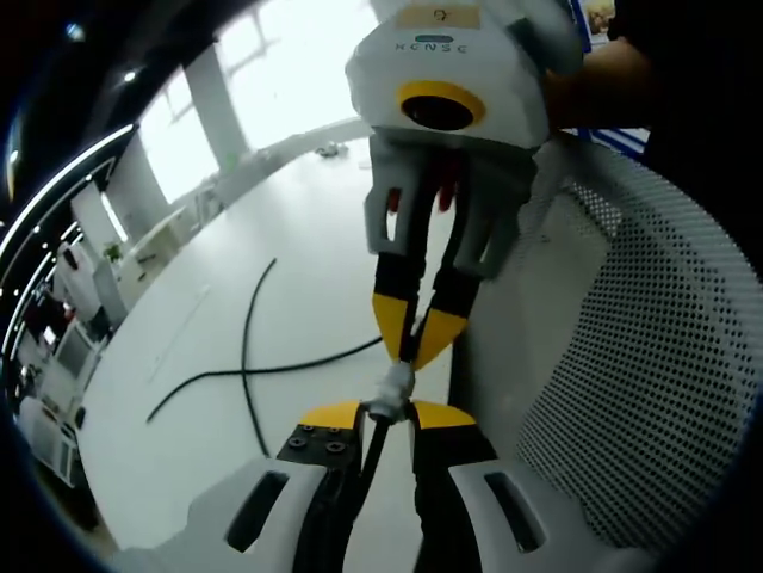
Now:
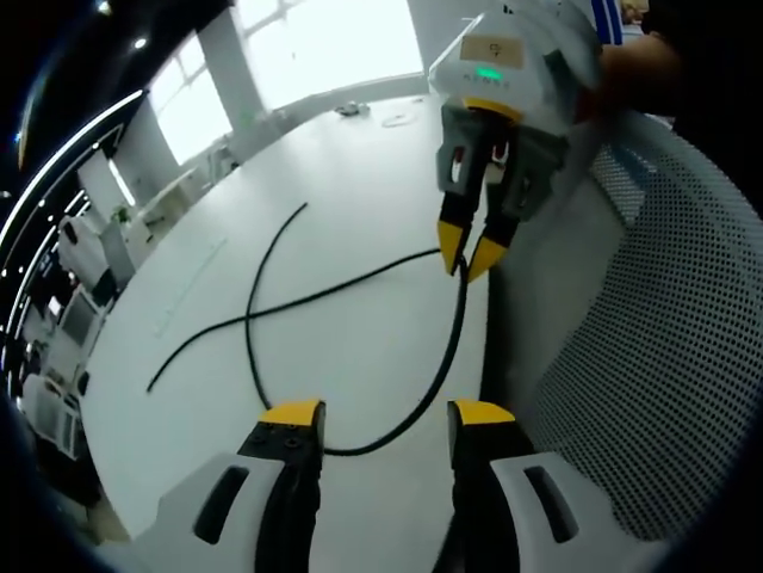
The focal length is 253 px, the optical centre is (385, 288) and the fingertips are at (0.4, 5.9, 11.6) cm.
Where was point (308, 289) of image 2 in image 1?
[297, 357]
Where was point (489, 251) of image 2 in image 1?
[444, 325]
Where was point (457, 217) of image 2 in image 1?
[398, 288]
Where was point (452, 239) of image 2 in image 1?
[394, 318]
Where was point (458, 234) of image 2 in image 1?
[402, 310]
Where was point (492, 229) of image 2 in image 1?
[444, 296]
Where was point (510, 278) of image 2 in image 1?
[476, 350]
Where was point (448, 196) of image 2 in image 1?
[384, 259]
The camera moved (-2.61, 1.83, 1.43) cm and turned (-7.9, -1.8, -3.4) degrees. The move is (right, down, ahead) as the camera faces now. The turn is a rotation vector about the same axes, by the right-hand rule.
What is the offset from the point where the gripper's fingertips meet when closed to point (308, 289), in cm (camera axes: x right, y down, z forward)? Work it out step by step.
Match in image 1: (297, 357)
Lens distortion: too large to triangulate
Depth by eye ≈ 34.4 cm
Right of the camera ≈ -10.9 cm
Down from the camera ≈ 0.1 cm
Offset = (right, down, depth) − fingertips = (-10.9, 0.1, 34.4) − (0.4, 5.9, 11.6) = (-11.3, -5.8, 22.8) cm
Between the fingers? no
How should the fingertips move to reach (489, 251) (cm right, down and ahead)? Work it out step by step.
Match in image 1: (444, 325)
Lens distortion: too large to triangulate
Depth by eye ≈ 16.7 cm
Right of the camera ≈ 7.3 cm
Down from the camera ≈ -2.6 cm
Offset = (right, down, depth) − fingertips = (7.3, -2.6, 16.7) − (0.4, 5.9, 11.6) = (6.9, -8.5, 5.1) cm
Between the fingers? no
